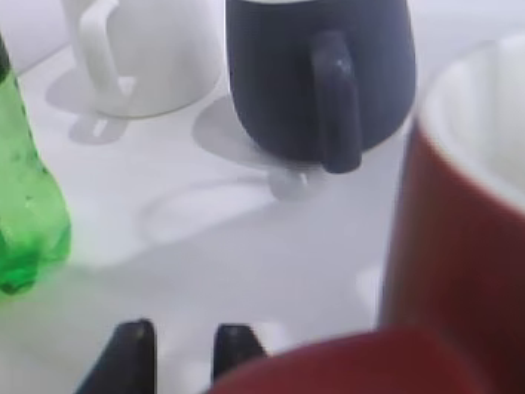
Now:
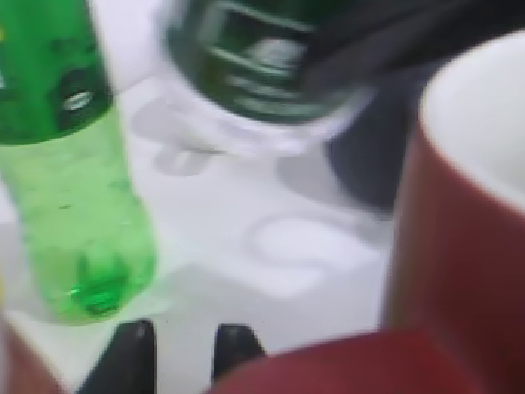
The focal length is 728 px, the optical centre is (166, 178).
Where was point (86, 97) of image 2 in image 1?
out of view
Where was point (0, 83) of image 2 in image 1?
out of view
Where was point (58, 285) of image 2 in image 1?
out of view
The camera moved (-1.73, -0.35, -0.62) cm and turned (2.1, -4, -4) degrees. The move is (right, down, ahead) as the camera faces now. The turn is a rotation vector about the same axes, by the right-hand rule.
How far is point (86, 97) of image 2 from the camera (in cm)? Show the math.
Same point in image 1: out of view, so can't triangulate
Estimated depth ≈ 27.8 cm
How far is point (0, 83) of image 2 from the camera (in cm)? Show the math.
Same point in image 1: out of view, so can't triangulate
Estimated depth ≈ 26.4 cm
